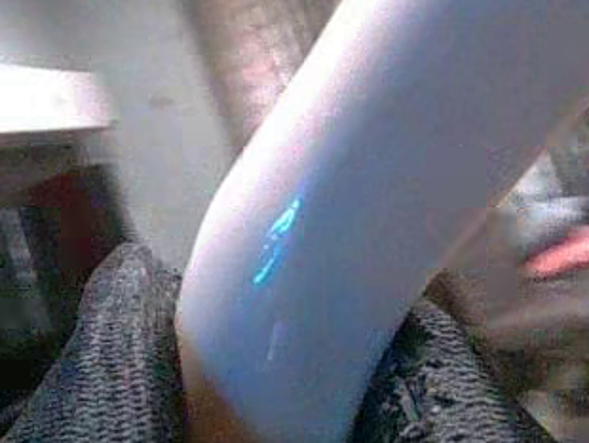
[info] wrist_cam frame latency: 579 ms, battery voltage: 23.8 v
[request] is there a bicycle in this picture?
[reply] no, there isn't
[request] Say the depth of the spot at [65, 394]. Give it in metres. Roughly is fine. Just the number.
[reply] 0.06
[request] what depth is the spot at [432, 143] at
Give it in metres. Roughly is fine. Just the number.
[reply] 0.07
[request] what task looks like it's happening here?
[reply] gripping or handling something
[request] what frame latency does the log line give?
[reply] 579 ms
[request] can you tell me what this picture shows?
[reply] a blurry close-up of a smooth, pale object with a bright blue-green glint on it, between two dark textured shapes, with an indistinct background.
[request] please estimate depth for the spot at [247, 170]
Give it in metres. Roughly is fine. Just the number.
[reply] 0.08
